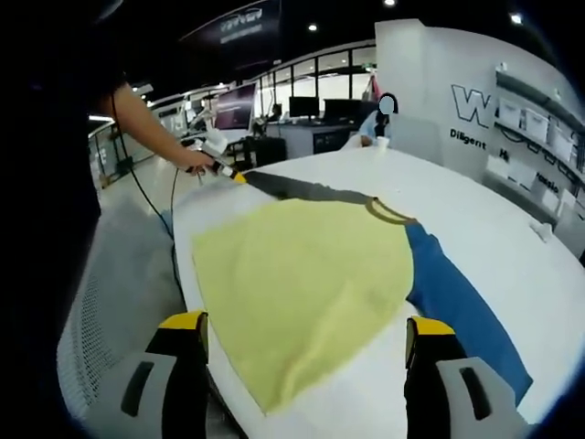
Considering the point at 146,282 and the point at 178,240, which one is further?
the point at 178,240

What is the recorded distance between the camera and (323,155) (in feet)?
2.837

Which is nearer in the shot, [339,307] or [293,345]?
[293,345]

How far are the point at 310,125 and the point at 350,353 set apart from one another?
237.5 centimetres

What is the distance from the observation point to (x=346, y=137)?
2.308 meters

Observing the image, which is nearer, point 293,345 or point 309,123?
point 293,345

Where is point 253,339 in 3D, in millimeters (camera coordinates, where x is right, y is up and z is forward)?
(-60, -135, 202)

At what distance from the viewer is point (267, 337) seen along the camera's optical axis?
20.4 cm

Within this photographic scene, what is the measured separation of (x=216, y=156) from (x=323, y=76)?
14.505ft

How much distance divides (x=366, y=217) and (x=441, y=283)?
0.215 m

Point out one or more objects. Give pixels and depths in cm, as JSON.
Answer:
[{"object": "yellow hem", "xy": [273, 384], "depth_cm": 15.4}]

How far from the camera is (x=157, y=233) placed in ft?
1.095

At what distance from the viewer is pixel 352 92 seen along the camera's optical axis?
3.098 metres

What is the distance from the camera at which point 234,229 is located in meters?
0.390

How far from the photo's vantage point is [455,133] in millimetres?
1658

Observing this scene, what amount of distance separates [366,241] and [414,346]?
0.282 m

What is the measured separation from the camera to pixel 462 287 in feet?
0.760

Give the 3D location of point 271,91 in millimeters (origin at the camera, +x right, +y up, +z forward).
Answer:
(-965, 4124, 4744)
